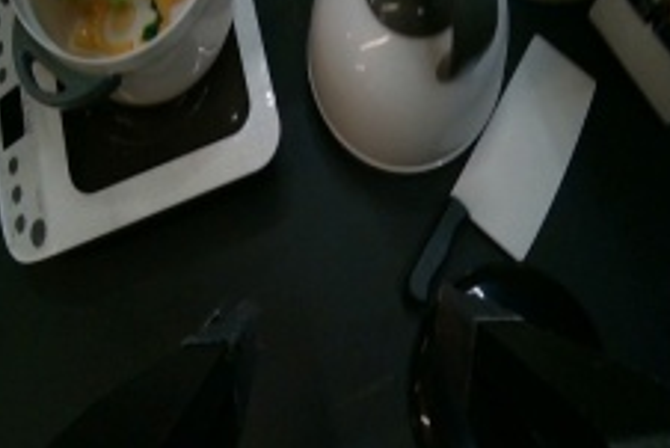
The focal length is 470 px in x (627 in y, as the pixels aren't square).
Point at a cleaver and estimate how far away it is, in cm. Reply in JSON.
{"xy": [508, 164], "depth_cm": 28.9}
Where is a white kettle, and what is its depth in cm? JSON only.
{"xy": [404, 45], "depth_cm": 24.5}
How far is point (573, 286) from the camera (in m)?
0.278
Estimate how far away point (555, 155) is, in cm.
28.9
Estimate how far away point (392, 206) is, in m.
0.293
